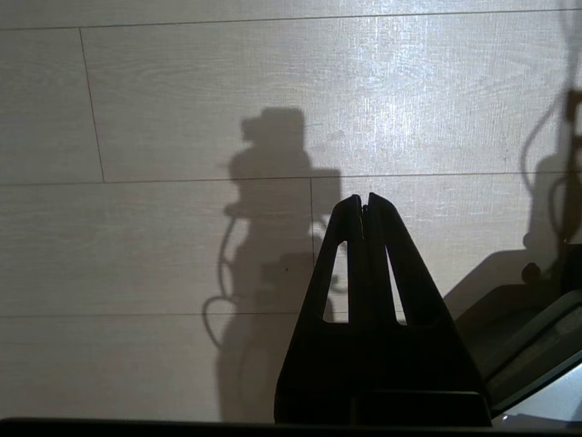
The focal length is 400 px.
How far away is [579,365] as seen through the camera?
0.29 m

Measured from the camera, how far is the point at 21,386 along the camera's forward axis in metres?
0.65

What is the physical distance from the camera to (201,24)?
0.50 meters

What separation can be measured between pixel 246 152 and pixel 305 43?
0.505 ft

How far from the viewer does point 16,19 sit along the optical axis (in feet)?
1.72

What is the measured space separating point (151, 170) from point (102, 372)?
326 mm

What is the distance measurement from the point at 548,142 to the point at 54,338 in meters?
0.75

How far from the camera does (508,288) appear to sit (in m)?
0.53

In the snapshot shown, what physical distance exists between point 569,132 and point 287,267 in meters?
0.41

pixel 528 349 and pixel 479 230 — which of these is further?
pixel 479 230

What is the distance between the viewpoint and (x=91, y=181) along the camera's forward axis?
56.0cm

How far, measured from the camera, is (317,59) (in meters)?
0.49

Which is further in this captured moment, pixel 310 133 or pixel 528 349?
pixel 310 133

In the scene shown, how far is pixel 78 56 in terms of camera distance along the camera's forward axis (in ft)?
1.72

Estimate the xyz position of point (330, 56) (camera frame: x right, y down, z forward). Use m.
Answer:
(0.050, -0.201, 0.486)

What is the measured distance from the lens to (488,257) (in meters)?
0.52

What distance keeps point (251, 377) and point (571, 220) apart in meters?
0.51

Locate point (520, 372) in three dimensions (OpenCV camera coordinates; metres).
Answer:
(0.204, 0.136, 0.329)

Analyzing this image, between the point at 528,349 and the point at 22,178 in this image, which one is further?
the point at 22,178

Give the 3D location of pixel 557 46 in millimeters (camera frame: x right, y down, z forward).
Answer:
(325, -210, 449)

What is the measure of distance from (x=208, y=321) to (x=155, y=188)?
0.667 ft
